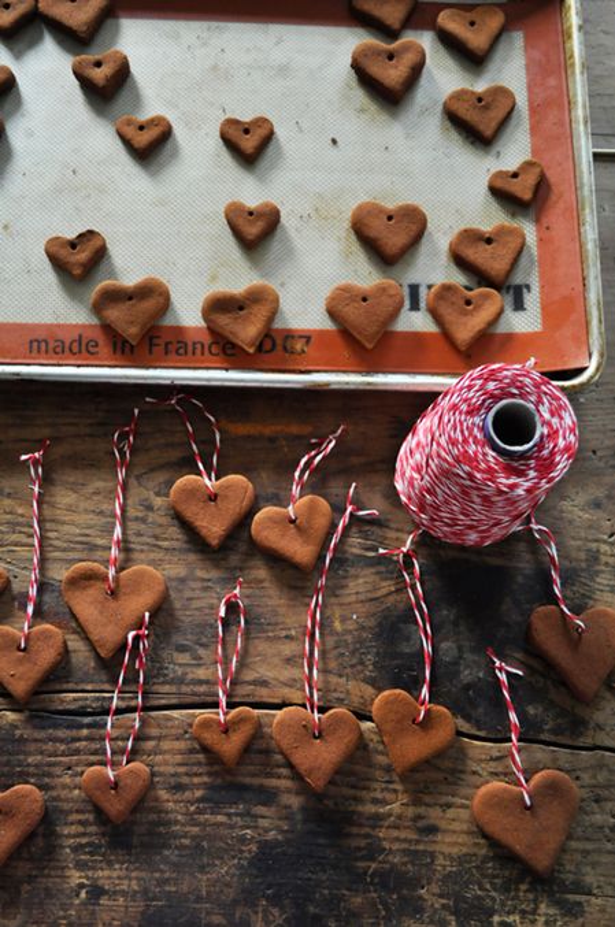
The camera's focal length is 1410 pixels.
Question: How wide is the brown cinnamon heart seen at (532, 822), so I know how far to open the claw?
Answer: 1.9 inches

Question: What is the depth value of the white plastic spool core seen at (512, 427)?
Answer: 24.6 inches

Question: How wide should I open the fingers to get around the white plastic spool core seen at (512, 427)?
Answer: 1.0 inches

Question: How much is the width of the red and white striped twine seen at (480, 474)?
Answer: 3.2 inches

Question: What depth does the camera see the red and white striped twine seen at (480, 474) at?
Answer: 24.1 inches

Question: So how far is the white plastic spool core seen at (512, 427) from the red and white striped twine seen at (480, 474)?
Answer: 1.2 inches

